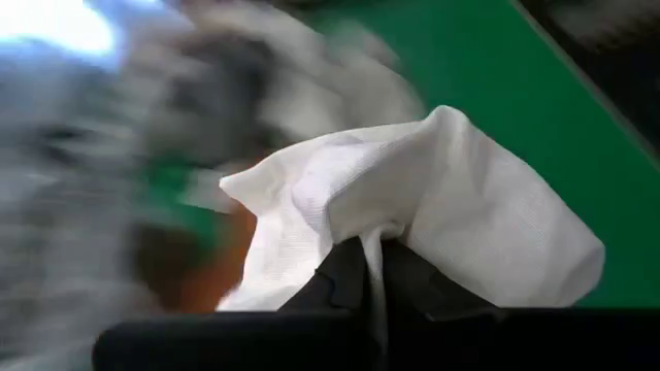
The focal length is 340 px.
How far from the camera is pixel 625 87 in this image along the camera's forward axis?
35.5cm

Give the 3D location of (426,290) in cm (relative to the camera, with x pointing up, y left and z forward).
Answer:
(-2.0, -1.8, 6.6)

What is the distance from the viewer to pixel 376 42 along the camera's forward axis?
486mm

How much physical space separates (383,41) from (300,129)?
8.95 inches

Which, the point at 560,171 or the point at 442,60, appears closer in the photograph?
the point at 560,171

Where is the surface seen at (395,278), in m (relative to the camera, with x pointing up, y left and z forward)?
(-0.020, -0.014, 0.073)

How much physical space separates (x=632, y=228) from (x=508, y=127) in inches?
5.70

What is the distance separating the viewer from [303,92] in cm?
40.2

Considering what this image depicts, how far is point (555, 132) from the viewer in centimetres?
34.6

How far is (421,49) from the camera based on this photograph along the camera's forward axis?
467 mm

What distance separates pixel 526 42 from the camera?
1.384ft

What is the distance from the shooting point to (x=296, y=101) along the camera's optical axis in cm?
39.8

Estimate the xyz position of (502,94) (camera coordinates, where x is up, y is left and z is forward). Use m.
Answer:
(0.111, -0.199, 0.389)

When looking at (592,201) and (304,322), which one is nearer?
(304,322)

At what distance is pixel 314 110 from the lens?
0.373m

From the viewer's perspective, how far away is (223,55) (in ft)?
1.395

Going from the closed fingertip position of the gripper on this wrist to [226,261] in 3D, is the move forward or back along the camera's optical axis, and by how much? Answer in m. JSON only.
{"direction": "forward", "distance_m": 0.251}

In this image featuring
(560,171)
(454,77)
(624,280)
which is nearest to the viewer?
(624,280)

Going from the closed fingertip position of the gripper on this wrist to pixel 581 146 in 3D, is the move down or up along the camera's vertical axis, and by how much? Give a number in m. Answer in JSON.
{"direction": "up", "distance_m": 0.061}

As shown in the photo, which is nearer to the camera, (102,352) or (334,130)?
(102,352)

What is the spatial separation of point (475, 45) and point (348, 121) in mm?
211

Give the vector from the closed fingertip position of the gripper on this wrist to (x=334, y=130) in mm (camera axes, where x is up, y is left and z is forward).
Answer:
(80, 9, 240)

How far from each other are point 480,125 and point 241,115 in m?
0.286

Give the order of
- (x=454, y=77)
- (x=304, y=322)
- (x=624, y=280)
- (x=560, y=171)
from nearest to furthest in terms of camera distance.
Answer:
(x=304, y=322)
(x=624, y=280)
(x=560, y=171)
(x=454, y=77)

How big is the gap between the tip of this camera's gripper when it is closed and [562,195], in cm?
29.0

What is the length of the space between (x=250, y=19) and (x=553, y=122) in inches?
15.90

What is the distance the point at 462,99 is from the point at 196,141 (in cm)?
33.3
